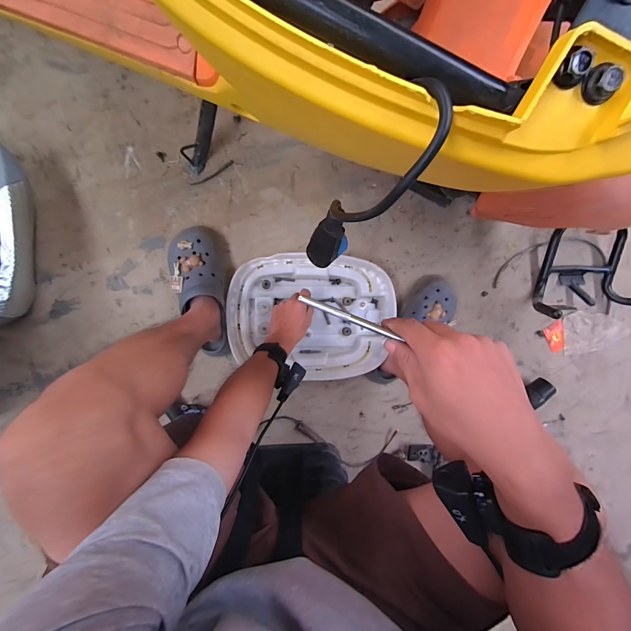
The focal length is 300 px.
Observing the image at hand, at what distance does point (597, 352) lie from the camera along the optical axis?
0.742m

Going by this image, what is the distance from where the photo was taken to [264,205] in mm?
669

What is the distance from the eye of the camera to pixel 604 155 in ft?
0.487

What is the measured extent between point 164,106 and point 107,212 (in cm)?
25.0

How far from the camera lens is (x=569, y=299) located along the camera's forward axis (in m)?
0.730

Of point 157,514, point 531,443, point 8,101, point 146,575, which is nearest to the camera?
point 531,443

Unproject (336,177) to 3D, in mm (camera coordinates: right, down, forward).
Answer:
(47, -299, 659)

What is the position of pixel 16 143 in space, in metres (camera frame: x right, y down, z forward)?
(-0.597, -0.343, 0.606)

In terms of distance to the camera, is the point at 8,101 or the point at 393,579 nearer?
the point at 393,579

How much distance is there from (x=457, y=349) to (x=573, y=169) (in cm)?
12.4

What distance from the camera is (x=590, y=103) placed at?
0.138 metres

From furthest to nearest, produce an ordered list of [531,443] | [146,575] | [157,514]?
[157,514]
[146,575]
[531,443]

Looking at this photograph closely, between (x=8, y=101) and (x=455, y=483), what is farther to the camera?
(x=8, y=101)

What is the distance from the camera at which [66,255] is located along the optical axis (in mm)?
639

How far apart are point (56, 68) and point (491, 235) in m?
0.976

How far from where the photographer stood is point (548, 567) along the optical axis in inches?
8.15

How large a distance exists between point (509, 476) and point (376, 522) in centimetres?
23.4

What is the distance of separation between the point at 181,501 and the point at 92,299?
1.829 ft

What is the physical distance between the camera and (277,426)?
70.4cm

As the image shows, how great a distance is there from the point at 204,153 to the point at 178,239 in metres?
0.191

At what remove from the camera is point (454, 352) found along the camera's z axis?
223 millimetres

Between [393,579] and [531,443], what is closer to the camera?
[531,443]

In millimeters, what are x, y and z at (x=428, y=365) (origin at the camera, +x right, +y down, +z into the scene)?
(86, 38, 230)
